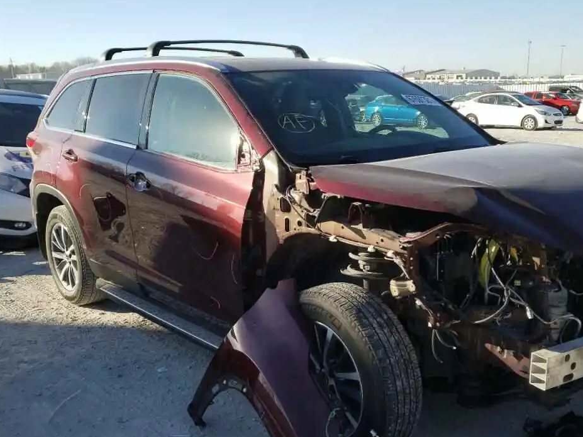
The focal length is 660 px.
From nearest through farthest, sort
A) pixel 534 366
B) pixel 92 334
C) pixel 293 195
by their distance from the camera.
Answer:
pixel 534 366 < pixel 293 195 < pixel 92 334

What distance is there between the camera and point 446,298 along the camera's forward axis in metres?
2.90

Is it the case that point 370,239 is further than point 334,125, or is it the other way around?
point 334,125

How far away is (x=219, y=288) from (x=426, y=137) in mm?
1569

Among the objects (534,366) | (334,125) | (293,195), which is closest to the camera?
(534,366)

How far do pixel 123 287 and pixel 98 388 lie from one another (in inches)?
38.9

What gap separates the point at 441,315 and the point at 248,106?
5.49 ft

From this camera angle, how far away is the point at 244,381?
3.10 metres

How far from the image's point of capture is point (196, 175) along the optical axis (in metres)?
3.85

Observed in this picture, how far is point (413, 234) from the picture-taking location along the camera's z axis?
9.34ft

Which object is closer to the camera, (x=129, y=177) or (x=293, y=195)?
(x=293, y=195)

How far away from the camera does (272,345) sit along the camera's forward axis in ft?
10.0

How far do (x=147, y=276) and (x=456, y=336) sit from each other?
233cm

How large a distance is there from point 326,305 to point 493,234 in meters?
0.82

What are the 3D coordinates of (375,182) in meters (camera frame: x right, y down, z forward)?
(0.38, -0.16, 2.97)

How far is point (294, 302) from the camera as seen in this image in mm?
3189

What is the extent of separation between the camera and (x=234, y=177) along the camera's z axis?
11.9ft

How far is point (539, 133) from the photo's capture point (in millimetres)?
22305

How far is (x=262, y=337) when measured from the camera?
10.2ft

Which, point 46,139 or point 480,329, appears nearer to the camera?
point 480,329

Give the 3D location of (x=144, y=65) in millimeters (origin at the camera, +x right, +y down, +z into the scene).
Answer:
(-1001, -1045, 4598)

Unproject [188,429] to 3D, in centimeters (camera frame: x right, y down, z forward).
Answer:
(-57, 116, 359)

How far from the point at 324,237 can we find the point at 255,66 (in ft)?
4.81
